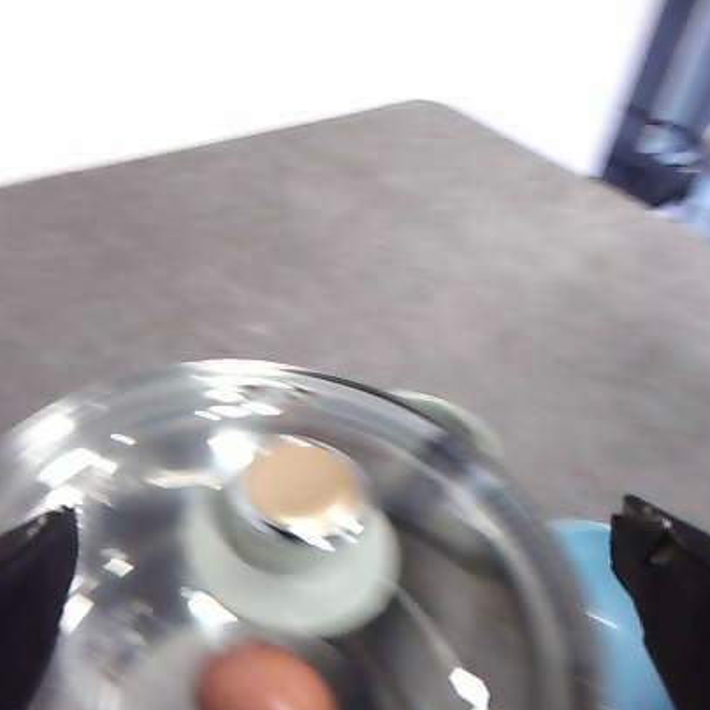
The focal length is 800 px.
Please tell me the depth of the spot at pixel column 271, row 709 as seen from the camera.
31.3 centimeters.
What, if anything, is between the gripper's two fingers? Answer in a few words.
a shiny, see-through round object
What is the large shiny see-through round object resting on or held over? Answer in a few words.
a grey tabletop
How far across, left or right, is the spot at pixel column 271, row 709 from the jaws?
3.0 centimeters left.
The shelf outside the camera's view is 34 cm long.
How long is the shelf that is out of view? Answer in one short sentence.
The shelf is 34 cm long.
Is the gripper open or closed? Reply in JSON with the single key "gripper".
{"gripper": "open"}
